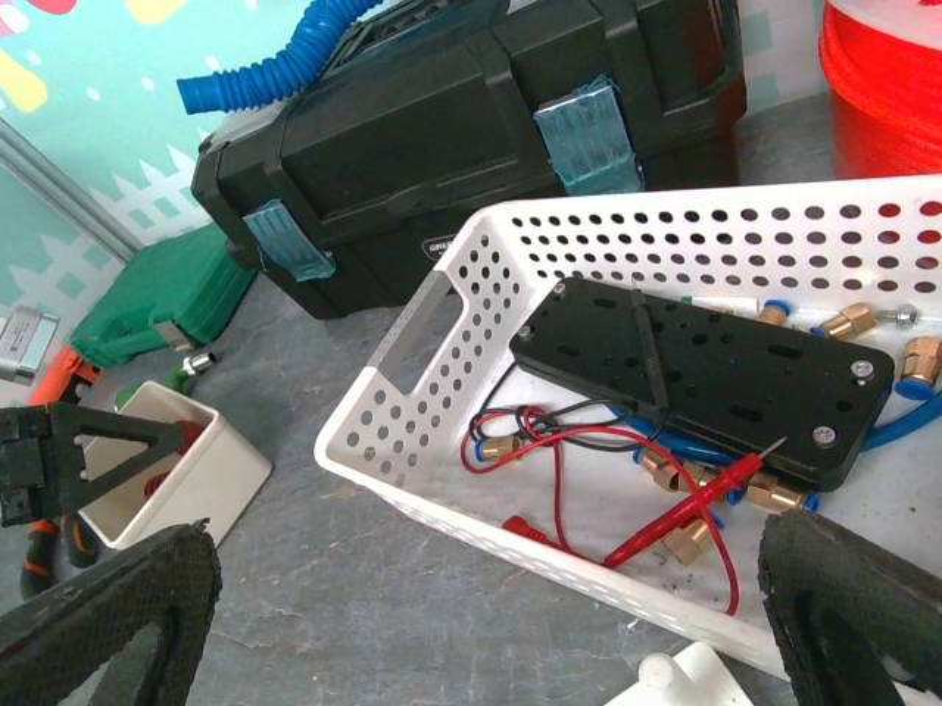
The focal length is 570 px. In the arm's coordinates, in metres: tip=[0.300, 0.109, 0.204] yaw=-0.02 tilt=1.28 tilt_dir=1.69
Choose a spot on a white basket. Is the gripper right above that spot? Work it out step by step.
White basket: pixel (822, 249)
Spot straight below the gripper: below the picture
Gap right in the picture ≈ 0.124 m
Gap up in the picture ≈ 0.195 m
Picture right, in the arm's axes = (cos(yaw), sin(yaw)) = (cos(-0.02), sin(-0.02)) = (1.000, -0.020)
Picture up, in the arm's axes = (-sin(yaw), cos(yaw)) = (0.020, 1.000)
Move = gap right × picture right + gap up × picture up = 0.124 × (1.000, -0.020) + 0.195 × (0.020, 1.000) = (0.128, 0.193) m
Goal = tip + move = (0.300, 0.109) + (0.128, 0.193) = (0.428, 0.302) m
Distance to move = √(0.128² + 0.193²) = 0.232 m
Lined up (within 0.02 m)? 0.232 ≥ 0.02, so no
